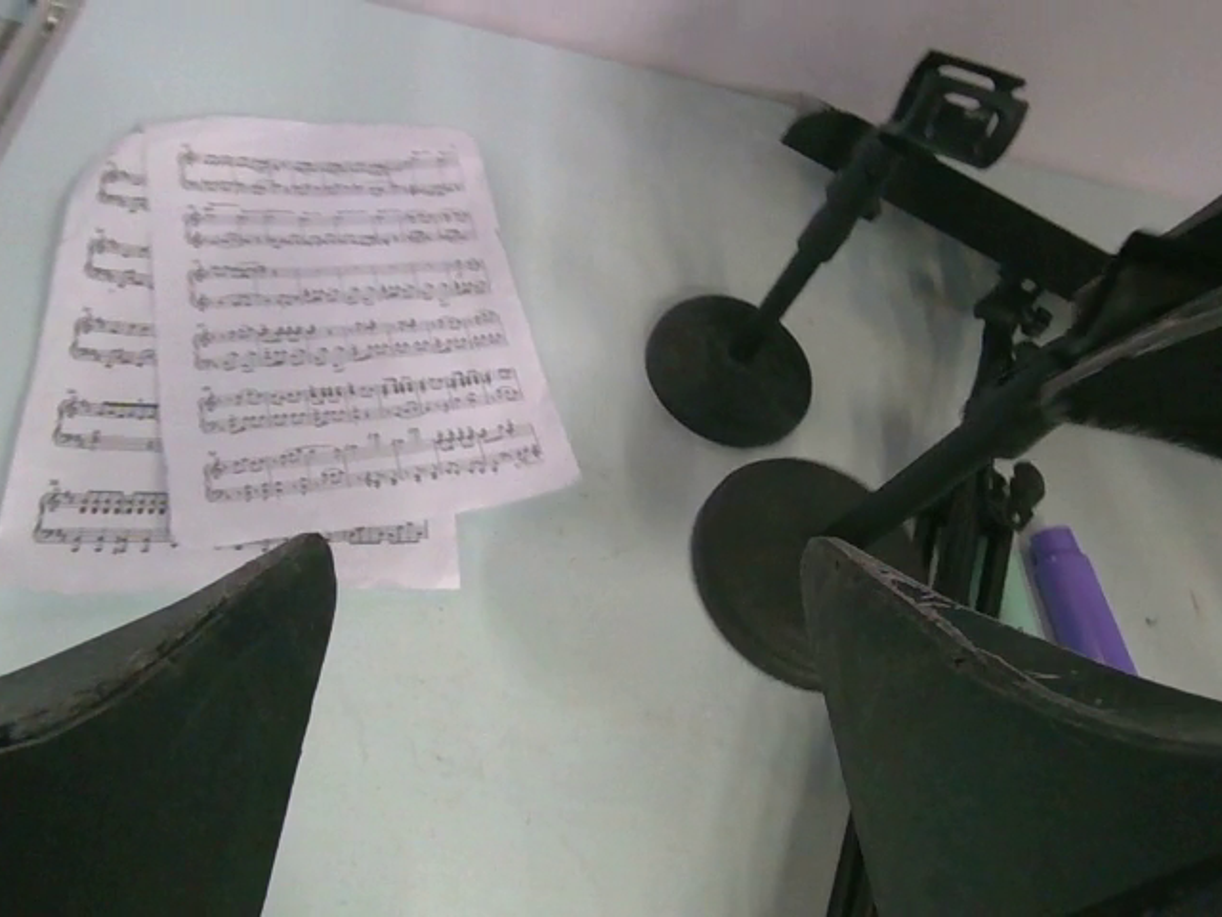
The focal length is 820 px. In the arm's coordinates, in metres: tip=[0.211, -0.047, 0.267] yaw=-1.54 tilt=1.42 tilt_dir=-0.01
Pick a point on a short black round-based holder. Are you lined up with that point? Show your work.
Short black round-based holder: pixel (778, 501)
Spot straight below the gripper: (423, 792)
Offset right in the image: about 0.145 m
Offset up in the image: about 0.117 m
Image right, in the arm's axes = (cos(yaw), sin(yaw)) = (cos(-1.54), sin(-1.54)) = (0.031, -1.000)
Image up, in the arm's axes = (-sin(yaw), cos(yaw)) = (1.000, 0.031)
Move = offset right * image right + offset up * image up = 0.145 * (0.031, -1.000) + 0.117 * (1.000, 0.031) = (0.121, -0.141) m
New position = tip + move = (0.211, -0.047) + (0.121, -0.141) = (0.332, -0.188) m
Distance to move = sqrt(0.121^2 + (-0.141)^2) = 0.186 m
Lined up (within 0.02 m)? 0.186 >= 0.02, so no
